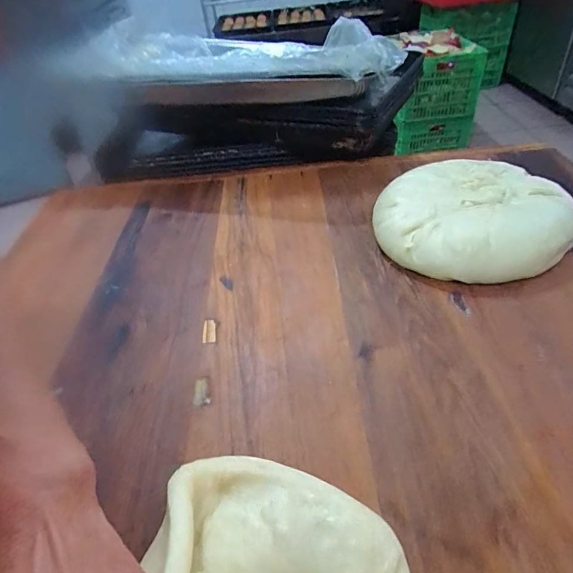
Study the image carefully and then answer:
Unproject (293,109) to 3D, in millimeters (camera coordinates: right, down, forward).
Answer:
(12, -311, 733)

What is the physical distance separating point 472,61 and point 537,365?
187.7 centimetres

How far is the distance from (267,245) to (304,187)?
183 mm

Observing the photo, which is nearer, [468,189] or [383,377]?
[383,377]

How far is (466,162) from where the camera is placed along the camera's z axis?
2.074 ft

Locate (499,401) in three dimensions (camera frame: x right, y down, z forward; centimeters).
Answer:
(20.4, 11.1, 39.5)

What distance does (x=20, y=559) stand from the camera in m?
0.193

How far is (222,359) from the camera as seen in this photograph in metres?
0.457

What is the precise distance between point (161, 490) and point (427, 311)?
33.3cm

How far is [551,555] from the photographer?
0.296m

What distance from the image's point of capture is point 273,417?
1.302 feet

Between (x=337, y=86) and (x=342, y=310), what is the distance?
15.95 inches

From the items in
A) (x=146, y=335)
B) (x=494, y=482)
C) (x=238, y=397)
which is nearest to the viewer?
(x=494, y=482)

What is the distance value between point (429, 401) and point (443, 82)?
190.9 cm

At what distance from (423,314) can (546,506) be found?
21.4 cm

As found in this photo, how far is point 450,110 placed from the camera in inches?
78.62

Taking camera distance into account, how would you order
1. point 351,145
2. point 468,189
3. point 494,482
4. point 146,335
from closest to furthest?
point 494,482 < point 146,335 < point 468,189 < point 351,145

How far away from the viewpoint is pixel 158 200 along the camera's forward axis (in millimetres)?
736

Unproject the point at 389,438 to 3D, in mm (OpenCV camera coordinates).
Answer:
(93, 138, 372)

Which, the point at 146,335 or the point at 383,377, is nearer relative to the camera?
the point at 383,377

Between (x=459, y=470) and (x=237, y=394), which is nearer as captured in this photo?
(x=459, y=470)

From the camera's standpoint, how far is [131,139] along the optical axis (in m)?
0.954

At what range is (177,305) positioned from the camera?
528 millimetres
